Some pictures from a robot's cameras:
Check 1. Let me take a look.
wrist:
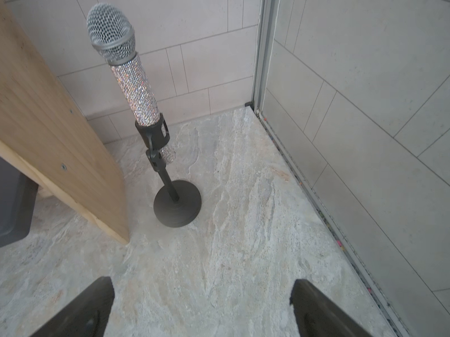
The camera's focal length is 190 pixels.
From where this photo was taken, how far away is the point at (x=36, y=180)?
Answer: 7.6 inches
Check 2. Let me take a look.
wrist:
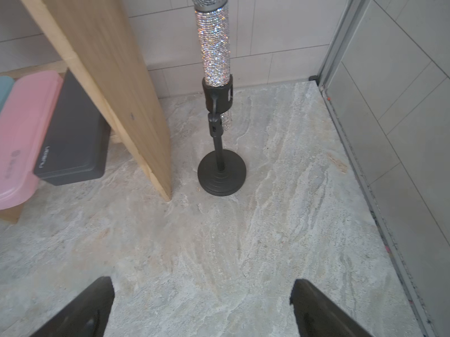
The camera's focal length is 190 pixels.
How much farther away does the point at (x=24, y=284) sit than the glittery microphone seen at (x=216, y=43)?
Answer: 3.6 inches
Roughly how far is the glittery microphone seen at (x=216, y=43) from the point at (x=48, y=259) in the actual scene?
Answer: 20.1 inches
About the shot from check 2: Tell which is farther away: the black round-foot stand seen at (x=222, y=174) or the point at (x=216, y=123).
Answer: The black round-foot stand seen at (x=222, y=174)
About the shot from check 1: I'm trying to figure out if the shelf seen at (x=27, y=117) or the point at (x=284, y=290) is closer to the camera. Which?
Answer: The shelf seen at (x=27, y=117)
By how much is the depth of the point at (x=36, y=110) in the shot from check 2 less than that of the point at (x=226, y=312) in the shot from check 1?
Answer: 3.1 inches
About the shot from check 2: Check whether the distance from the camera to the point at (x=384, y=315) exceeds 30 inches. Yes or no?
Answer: No
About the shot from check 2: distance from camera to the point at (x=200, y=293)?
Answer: 13.0 inches
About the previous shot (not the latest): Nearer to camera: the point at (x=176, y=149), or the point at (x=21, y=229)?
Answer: The point at (x=21, y=229)
